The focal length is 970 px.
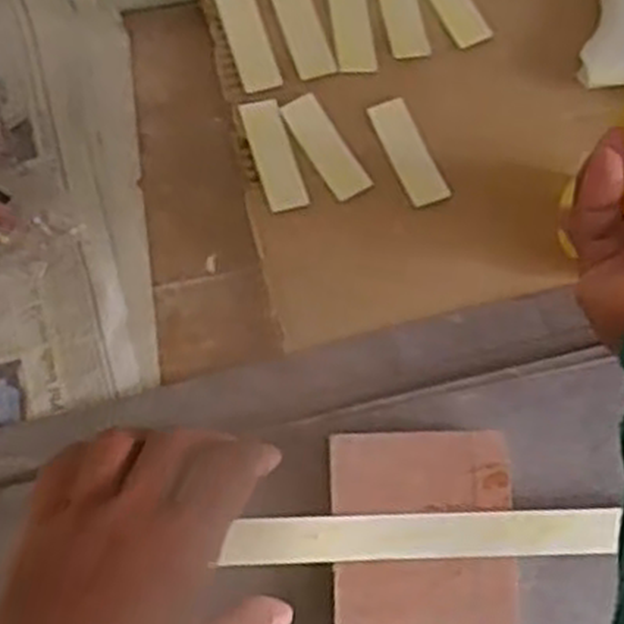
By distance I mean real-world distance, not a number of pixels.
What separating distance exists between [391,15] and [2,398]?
0.32 meters

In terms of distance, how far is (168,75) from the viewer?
57.8 centimetres

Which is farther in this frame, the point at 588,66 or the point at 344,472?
the point at 588,66

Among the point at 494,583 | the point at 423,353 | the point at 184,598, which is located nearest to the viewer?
the point at 184,598

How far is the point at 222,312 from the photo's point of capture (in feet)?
1.82

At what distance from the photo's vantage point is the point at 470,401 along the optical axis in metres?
0.54

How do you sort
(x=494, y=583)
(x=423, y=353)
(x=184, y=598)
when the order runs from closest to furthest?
(x=184, y=598)
(x=494, y=583)
(x=423, y=353)

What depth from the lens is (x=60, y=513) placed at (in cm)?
40.4

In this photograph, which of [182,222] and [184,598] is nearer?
[184,598]

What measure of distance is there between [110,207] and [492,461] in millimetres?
259

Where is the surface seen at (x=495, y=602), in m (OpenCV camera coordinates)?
(0.092, 0.146, 0.484)

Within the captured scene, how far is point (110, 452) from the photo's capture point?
1.388 ft

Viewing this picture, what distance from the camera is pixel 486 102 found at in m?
0.58

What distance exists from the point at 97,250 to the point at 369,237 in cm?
15.7

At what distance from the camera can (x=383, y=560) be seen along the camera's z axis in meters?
0.48

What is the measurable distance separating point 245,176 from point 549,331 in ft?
0.64

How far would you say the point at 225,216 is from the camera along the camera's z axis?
56.4cm

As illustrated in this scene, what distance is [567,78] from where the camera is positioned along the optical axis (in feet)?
1.90

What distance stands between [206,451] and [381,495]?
103 millimetres

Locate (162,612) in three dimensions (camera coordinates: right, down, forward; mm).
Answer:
(-59, 118, 379)

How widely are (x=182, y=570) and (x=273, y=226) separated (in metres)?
0.23

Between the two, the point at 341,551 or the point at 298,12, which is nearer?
the point at 341,551

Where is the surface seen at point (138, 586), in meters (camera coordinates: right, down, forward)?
(-0.068, 0.108, 0.380)
